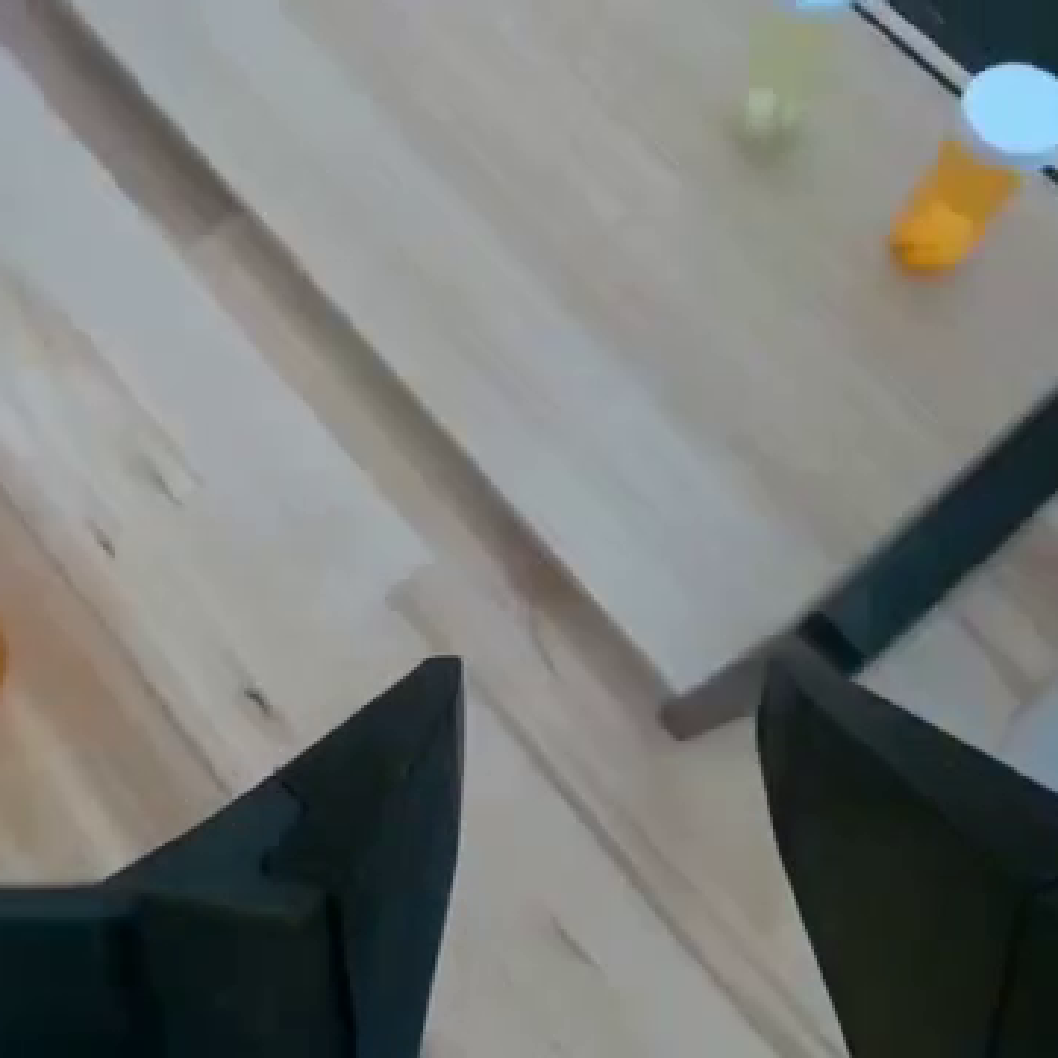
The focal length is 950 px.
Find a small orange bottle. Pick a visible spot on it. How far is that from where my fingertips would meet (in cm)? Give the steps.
Where the fingertips would meet: at (615, 694), depth ≈ 10.9 cm
Small orange bottle: at (1015, 104), depth ≈ 22.9 cm
Forward = object depth − fingertip depth = 22.9 − 10.9 = 12.0 cm
Right of the fingertips ≈ 11.0 cm
Down from the fingertips ≈ -12.4 cm
Distance = √(forward² + right² + down²) = √(12.0² + 11.0² + (-12.4)²) = 20.5 cm
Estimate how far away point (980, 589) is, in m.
0.302
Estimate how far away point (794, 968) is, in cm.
27.5
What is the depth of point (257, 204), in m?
0.295
